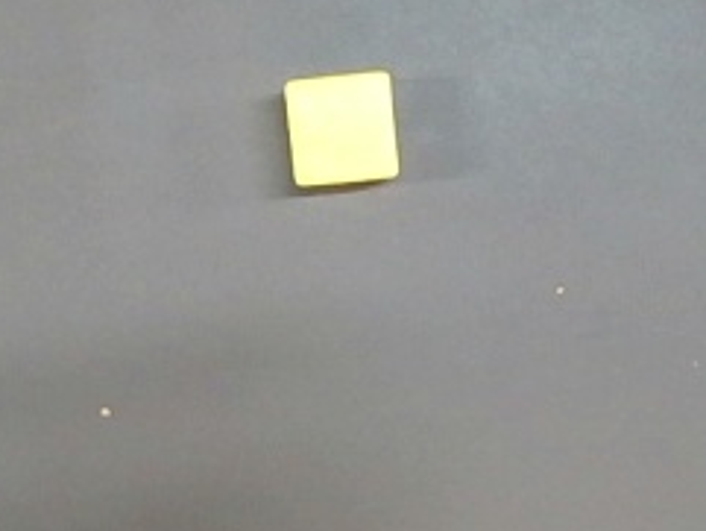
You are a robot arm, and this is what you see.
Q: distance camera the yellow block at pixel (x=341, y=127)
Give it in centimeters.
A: approx. 53.6cm
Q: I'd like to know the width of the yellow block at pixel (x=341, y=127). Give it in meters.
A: approx. 0.055m
